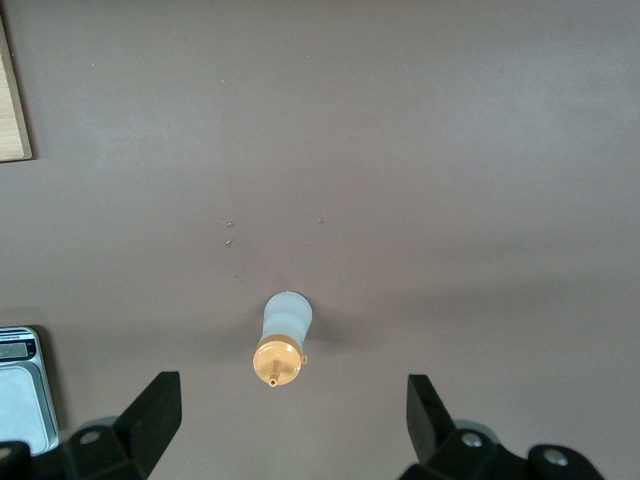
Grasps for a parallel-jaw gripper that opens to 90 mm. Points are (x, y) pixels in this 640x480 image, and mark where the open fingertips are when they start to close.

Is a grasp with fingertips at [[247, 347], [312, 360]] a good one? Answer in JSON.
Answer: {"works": true}

